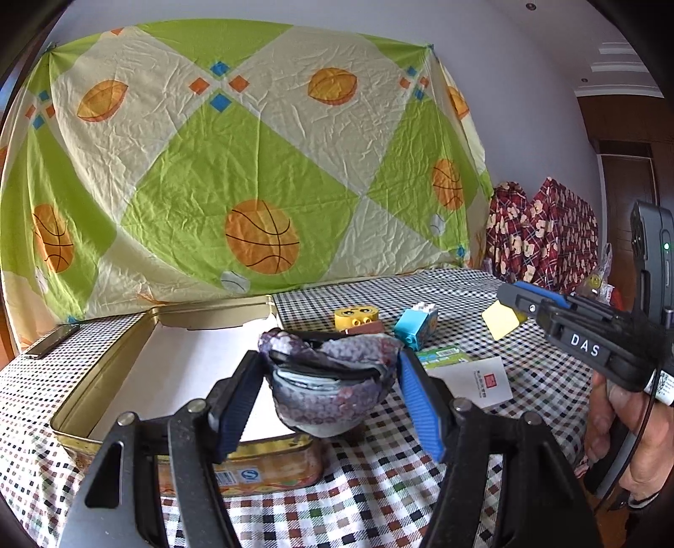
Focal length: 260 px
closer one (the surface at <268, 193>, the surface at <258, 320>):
The surface at <258, 320>.
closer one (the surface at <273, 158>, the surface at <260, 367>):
The surface at <260, 367>.
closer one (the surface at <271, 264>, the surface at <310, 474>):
The surface at <310, 474>.
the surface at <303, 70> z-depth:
0.45 metres.
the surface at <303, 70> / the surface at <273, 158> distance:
0.26 metres.
